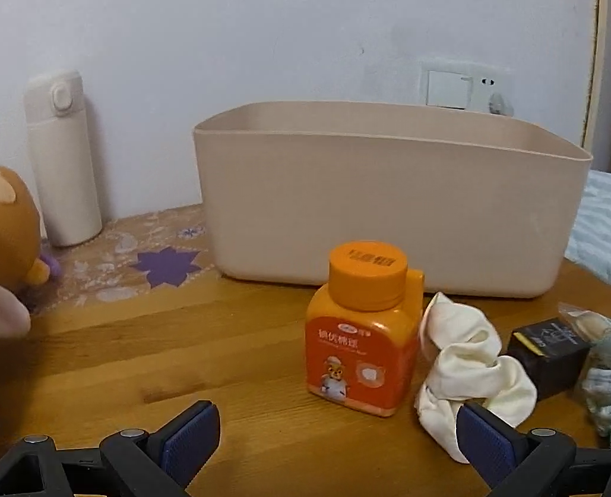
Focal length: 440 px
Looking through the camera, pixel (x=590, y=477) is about 0.07 m away.
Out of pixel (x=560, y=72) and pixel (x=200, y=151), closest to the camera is pixel (x=200, y=151).
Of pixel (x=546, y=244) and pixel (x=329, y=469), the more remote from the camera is pixel (x=546, y=244).
